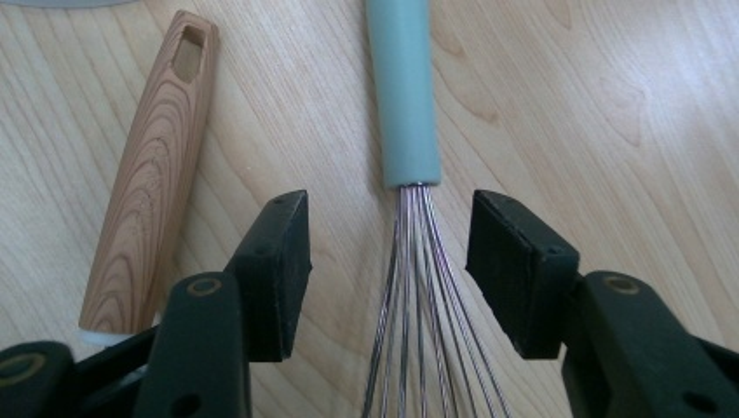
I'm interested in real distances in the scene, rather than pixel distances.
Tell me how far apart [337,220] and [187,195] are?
5.9cm

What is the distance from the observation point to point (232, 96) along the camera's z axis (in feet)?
0.512

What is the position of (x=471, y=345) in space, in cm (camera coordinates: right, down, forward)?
(4.7, 6.2, 17.1)

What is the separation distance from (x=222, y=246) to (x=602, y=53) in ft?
0.655

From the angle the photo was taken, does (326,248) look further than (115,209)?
Yes

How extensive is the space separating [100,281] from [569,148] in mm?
199

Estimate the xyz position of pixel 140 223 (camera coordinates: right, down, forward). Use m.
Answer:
(-0.076, 0.005, 0.126)

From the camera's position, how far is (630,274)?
0.185 meters

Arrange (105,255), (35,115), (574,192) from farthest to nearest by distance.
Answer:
1. (574,192)
2. (35,115)
3. (105,255)

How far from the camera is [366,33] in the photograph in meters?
0.166

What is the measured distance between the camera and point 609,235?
0.184m

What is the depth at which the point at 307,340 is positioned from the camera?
0.159 meters

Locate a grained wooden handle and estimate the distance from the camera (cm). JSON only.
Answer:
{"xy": [149, 175], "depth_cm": 12.9}

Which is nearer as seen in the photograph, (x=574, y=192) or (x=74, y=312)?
(x=74, y=312)

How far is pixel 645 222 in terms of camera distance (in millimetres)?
187

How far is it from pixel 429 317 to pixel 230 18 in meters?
0.153

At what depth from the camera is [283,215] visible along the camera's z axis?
3.55 inches

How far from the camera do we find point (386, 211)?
0.166 m
